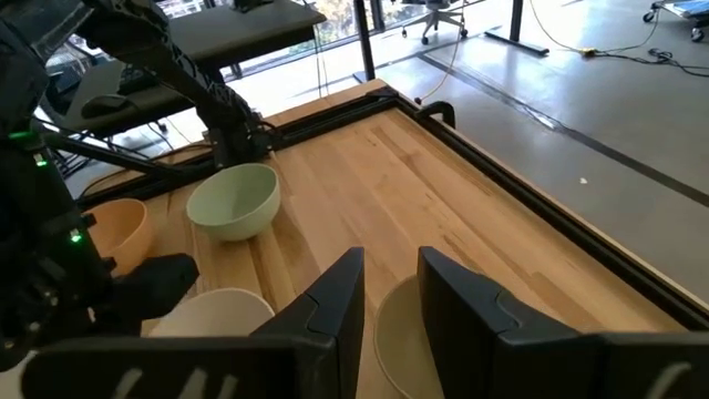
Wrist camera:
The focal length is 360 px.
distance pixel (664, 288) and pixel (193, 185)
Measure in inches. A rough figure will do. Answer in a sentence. Going straight from pixel (664, 288) to pixel (193, 185) covers 31 inches.
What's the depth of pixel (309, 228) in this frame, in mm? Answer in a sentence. In camera coordinates, pixel (309, 228) has a depth of 590 millimetres.
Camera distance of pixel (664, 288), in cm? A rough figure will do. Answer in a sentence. Pixel (664, 288) appears at a camera distance of 41 centimetres.
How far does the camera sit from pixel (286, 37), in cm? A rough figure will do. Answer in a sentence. Seen from the camera, pixel (286, 37) lies at a depth of 106 centimetres.
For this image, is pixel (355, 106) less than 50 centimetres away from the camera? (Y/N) N.
